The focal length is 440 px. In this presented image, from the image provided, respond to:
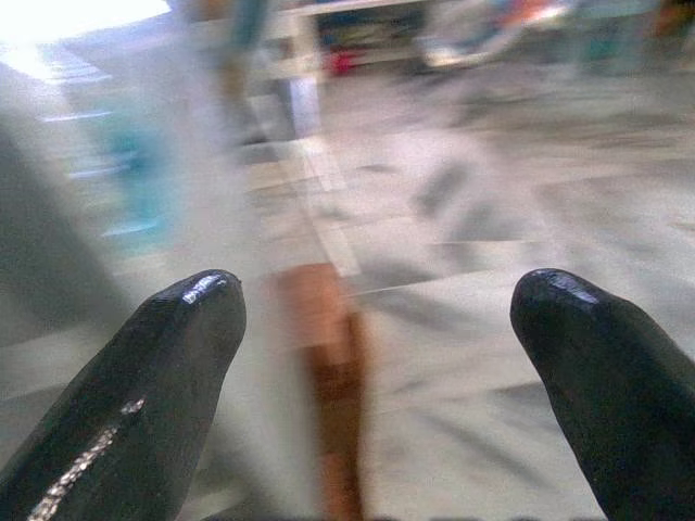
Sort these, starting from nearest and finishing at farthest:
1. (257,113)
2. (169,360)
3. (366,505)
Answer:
(169,360), (366,505), (257,113)

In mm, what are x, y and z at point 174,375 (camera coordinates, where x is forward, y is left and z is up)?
(69, 28, -18)

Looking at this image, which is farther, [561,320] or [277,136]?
[277,136]

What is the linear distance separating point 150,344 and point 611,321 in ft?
0.245

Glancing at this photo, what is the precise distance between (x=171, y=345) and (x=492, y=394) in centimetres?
90.6

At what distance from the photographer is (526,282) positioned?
0.349 feet

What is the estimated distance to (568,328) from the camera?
8.2 centimetres

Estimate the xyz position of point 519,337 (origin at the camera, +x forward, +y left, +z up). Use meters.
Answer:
(0.106, -0.040, -0.019)

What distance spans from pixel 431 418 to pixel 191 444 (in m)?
0.855

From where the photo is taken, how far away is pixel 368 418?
34.28 inches

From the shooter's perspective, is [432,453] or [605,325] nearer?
[605,325]

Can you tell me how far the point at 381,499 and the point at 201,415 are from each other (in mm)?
809

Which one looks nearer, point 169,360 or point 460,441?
point 169,360

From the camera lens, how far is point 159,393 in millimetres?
64

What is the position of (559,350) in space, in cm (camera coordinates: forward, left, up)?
(8.4, -4.0, -1.7)

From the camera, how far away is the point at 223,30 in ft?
2.788

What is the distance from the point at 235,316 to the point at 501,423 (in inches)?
33.77

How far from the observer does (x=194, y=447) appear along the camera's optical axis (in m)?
0.075

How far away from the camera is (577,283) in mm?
94

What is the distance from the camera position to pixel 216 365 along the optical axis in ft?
0.292

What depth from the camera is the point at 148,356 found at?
6.6 centimetres

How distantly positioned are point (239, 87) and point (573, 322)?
2.925ft

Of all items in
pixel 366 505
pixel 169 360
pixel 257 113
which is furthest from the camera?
pixel 257 113
